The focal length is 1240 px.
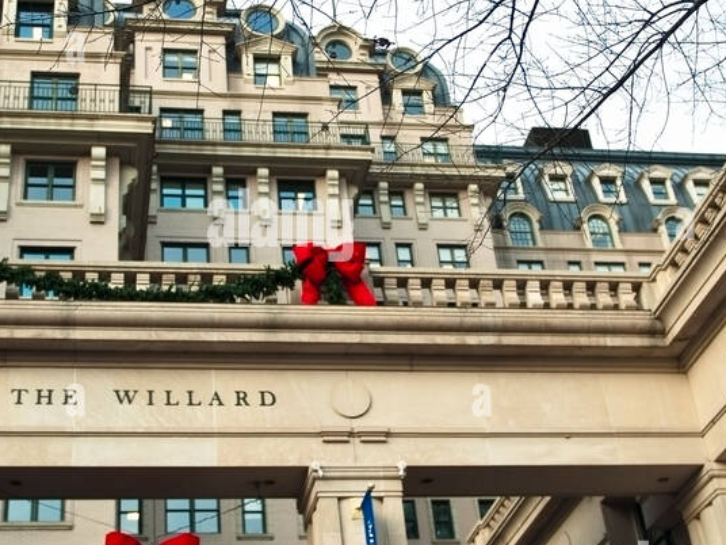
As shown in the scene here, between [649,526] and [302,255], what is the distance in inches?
316

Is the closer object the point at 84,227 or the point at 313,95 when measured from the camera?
the point at 84,227

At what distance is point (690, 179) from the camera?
66.9 m

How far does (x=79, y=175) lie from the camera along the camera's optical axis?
129ft

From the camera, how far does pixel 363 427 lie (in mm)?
19559

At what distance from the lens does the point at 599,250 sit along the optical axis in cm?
6035

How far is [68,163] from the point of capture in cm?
3972

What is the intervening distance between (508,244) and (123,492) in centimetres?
4072

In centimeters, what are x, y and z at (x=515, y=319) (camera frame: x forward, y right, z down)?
(2053, 248, 77)

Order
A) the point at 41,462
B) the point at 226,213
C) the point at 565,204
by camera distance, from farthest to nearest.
1. the point at 565,204
2. the point at 226,213
3. the point at 41,462

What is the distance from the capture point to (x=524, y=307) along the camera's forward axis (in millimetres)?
21241

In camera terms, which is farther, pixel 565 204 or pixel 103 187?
pixel 565 204

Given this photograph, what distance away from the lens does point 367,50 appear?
346 inches

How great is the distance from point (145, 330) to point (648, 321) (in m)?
8.34

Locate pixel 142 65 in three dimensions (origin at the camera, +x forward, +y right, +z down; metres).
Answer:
(48.73, -8.74, -8.18)

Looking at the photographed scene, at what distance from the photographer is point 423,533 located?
46093mm

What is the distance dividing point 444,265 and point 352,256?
32149mm

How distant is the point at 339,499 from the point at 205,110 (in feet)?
101

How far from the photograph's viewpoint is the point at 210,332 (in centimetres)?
1950

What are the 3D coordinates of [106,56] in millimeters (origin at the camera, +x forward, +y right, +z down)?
(40807, -8544, -7180)

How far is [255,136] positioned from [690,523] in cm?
2862

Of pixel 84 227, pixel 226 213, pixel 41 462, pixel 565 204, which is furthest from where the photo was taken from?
pixel 565 204

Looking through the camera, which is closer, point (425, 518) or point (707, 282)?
point (707, 282)
